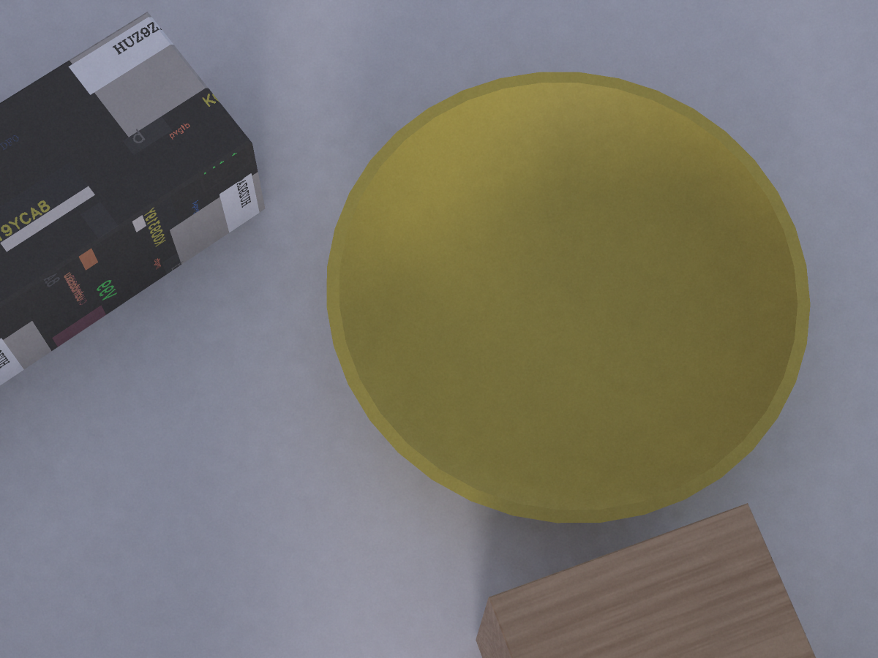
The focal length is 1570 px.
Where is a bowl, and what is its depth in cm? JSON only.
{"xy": [568, 297], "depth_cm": 39.1}
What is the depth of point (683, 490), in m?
0.354
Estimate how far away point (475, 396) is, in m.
0.382
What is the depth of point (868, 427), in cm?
38.6
